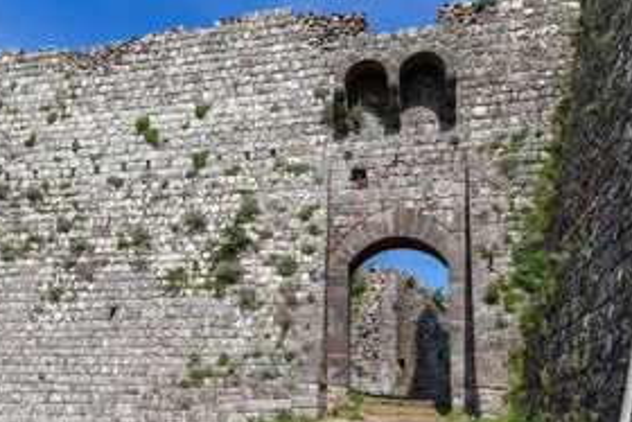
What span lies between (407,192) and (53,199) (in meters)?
6.86

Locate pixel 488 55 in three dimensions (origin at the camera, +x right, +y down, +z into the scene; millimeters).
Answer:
(2912, -2652, 14673)

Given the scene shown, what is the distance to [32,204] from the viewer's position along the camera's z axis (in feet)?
50.6

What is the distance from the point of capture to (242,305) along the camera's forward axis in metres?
13.9

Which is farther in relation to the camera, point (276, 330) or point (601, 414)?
point (276, 330)

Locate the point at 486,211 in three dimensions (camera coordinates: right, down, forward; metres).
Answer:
(2.76, 0.04, 13.74)

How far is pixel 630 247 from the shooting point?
30.8 feet

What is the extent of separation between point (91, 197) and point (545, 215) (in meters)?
8.22

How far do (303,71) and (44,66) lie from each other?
564cm

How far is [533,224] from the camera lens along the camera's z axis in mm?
13490

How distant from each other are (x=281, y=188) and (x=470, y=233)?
134 inches

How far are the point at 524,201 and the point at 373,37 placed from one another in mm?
4156

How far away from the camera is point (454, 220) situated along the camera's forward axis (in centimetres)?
1394

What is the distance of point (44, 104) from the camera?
53.1 feet

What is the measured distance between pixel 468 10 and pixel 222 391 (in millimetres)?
8053

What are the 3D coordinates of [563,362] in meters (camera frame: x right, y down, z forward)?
(3.18, 2.00, 10.78)

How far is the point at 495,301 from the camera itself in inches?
520

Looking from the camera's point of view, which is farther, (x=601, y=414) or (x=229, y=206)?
(x=229, y=206)

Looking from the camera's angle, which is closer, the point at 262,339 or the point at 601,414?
the point at 601,414

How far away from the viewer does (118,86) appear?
1594 cm

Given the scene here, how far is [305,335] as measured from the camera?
44.4 feet
